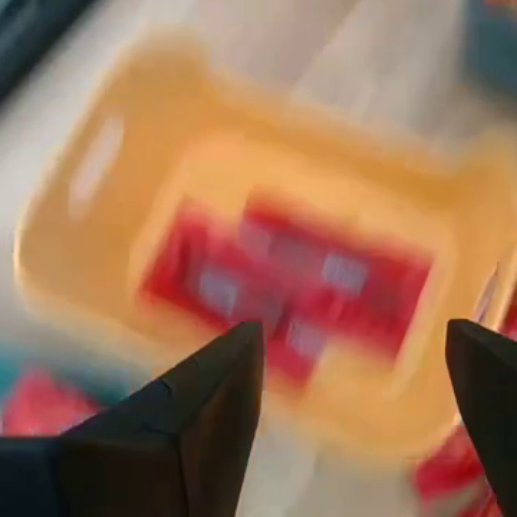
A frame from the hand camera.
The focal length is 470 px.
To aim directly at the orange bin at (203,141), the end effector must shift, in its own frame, up.
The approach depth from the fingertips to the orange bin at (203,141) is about 0.198 metres.
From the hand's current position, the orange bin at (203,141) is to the left.
